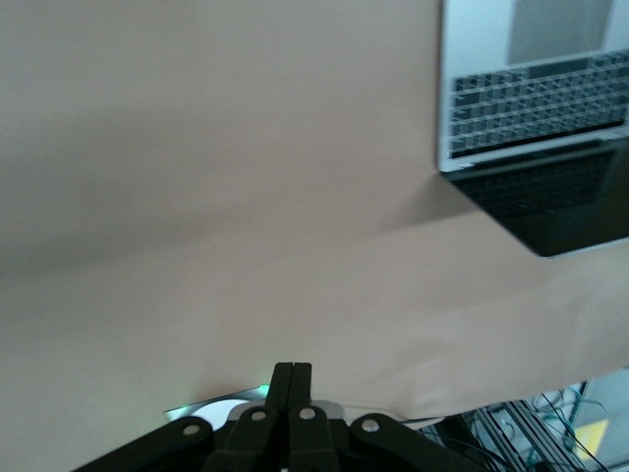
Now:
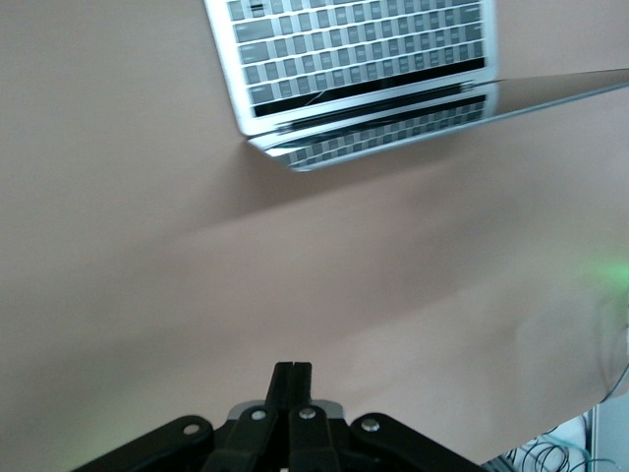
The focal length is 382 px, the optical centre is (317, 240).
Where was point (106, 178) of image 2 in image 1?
[343, 194]
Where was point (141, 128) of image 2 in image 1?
[374, 163]
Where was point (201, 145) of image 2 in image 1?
[409, 175]
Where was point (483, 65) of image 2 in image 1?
[621, 124]
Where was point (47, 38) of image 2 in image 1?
[333, 103]
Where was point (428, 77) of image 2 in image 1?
[578, 133]
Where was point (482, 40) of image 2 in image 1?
[627, 107]
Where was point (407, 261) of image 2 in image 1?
[519, 260]
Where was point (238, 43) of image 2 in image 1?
[452, 107]
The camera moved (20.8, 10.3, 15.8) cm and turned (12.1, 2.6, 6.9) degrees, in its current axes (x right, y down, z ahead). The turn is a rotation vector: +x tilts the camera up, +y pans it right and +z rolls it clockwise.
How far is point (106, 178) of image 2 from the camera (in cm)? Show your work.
Match in image 1: (343, 194)
Lens distortion: small
Corrected for the turn = (343, 194) rotated by (-12.1, -2.6, -6.9) degrees = (325, 273)
Disparity in x = 325 - 106 = 219 px
Pixels from centre = 325 - 317 = 8 px
Depth = (focal length × move right - pixels from centre × move ahead) / disparity = (382 × 20.8 - 8 × 15.8) / 219 = (7945.6 - 126.4) / 219 = 7819.2 / 219 = 35.7 cm
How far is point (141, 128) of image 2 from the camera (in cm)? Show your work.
Match in image 1: (374, 163)
Lens distortion: small
Corrected for the turn = (374, 163) rotated by (-12.1, -2.6, -6.9) degrees = (351, 240)
Disparity in x = 351 - 141 = 210 px
Pixels from centre = 351 - 317 = 34 px
Depth = (focal length × move right - pixels from centre × move ahead) / disparity = (382 × 20.8 - 34 × 15.8) / 210 = (7945.6 - 537.2) / 210 = 7408.4 / 210 = 35.3 cm
